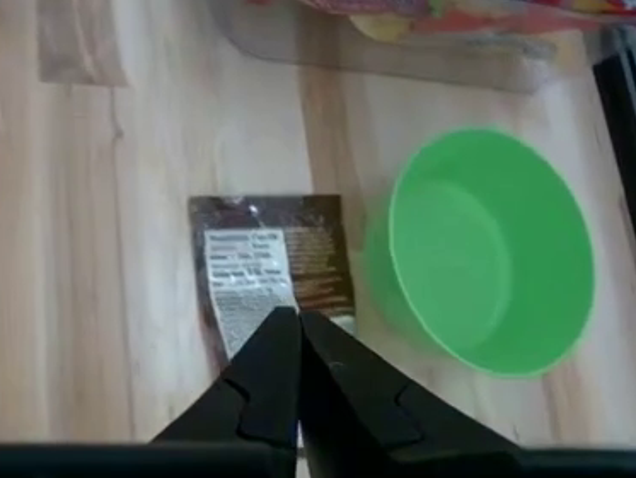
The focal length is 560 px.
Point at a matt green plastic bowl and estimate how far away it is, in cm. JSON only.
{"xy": [476, 246], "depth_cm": 30.8}
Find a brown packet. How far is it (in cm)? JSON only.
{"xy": [271, 262], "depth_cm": 26.8}
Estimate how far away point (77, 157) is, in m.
0.25
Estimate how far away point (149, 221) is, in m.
0.25
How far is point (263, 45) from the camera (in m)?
0.29
